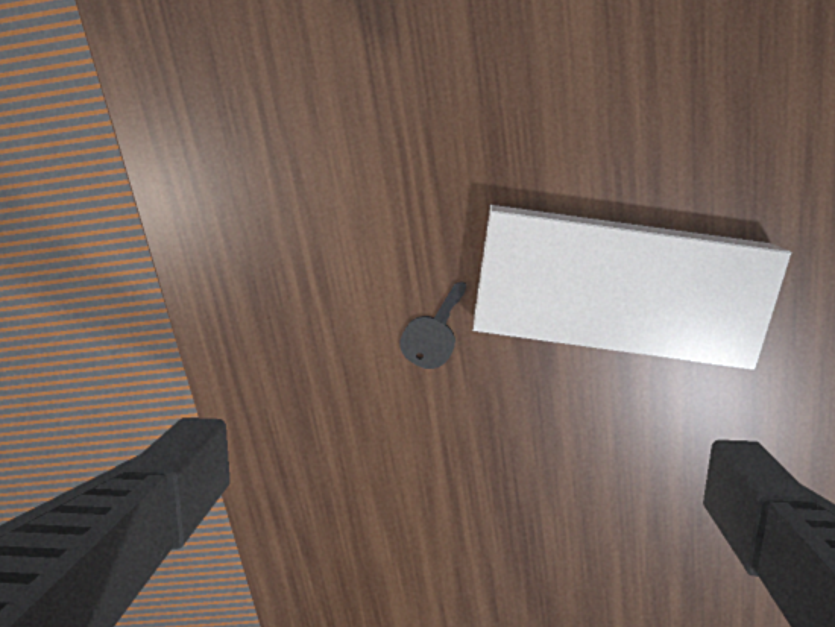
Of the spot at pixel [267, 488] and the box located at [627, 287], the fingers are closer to the box located at [627, 287].
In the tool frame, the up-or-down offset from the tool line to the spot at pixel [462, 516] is 14.2 cm down.
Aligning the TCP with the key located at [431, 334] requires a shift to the left.
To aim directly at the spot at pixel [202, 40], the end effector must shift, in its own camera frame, up.
